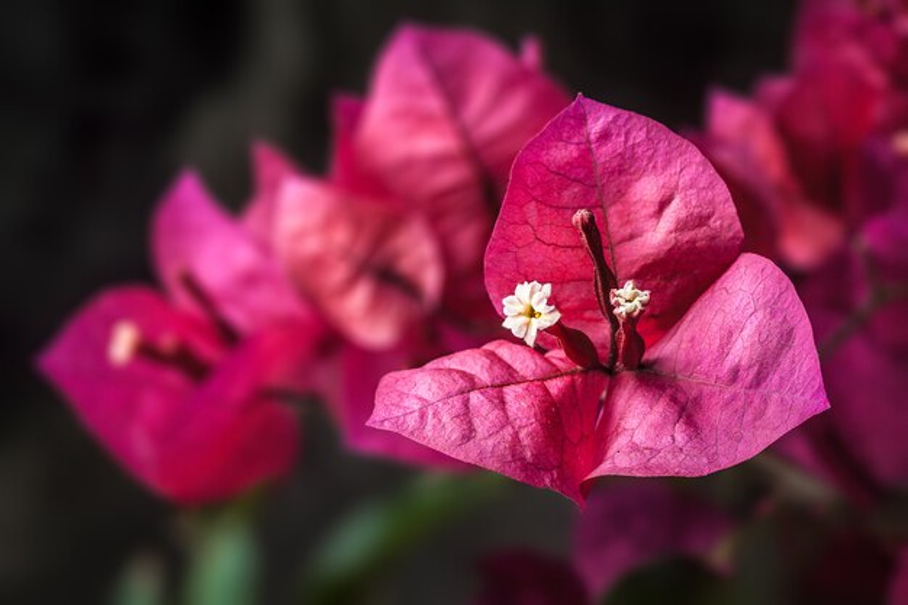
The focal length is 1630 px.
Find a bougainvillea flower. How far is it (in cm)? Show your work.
Location: (601, 359)
Edge pixels: (479, 463), (731, 206)
Apparent size = sqrt((731 - 479)**2 + (463 - 206)**2) = 360 px
Physical size ~ 3.8 cm
Distance = focal length * physical size / apparent size = 1630 * 3.8 / 360 = 17.2 cm
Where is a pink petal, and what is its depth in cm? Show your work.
Location: (453, 131)
Edge pixels: (447, 29), (456, 293)
Apparent size = sqrt((456 - 447)**2 + (293 - 29)**2) = 264 px
Physical size ~ 3.8 cm
Distance = focal length * physical size / apparent size = 1630 * 3.8 / 264 = 23.5 cm
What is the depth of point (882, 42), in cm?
24.8
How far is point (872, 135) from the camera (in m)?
0.25
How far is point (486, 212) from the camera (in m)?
0.24
